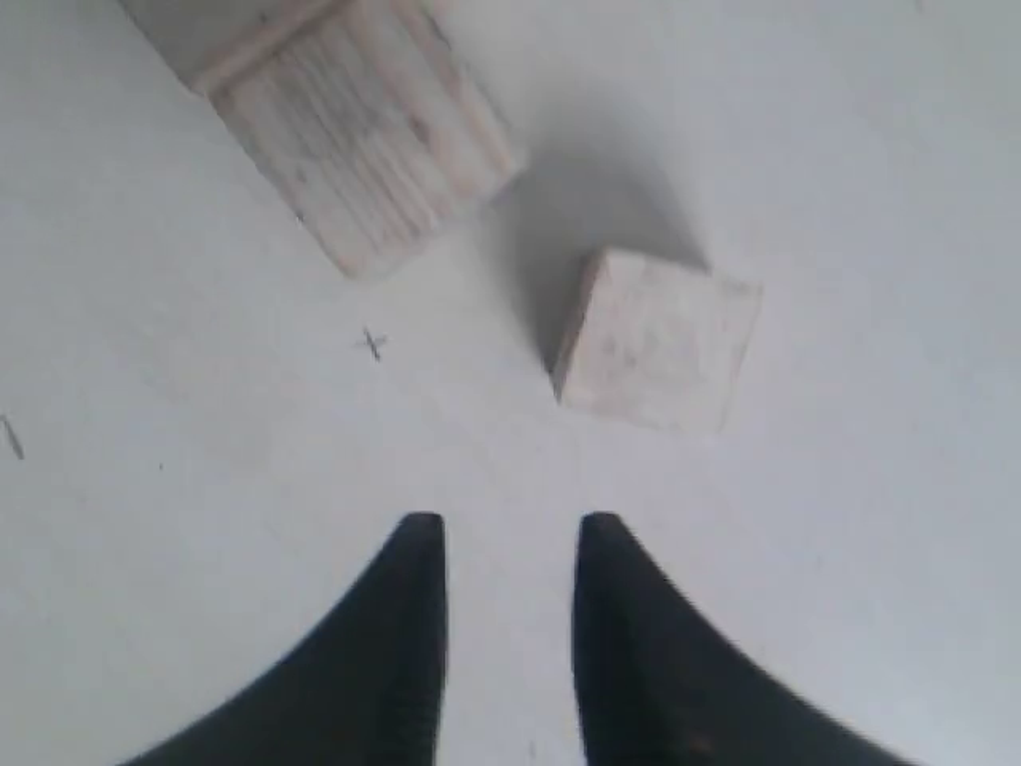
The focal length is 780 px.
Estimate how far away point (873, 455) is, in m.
0.227
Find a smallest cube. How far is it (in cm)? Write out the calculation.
Position in the image: (658, 339)
Edges: (633, 421), (677, 263)
Span in pixels = √((677 − 633)² + (421 − 263)²) = 164 px
Actual span ≈ 3.8 cm
Depth = focal length × actual span / span in pixels = 780 × 3.8 / 164 = 18.1 cm
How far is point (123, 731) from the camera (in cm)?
24.0
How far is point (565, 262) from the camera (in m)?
0.220
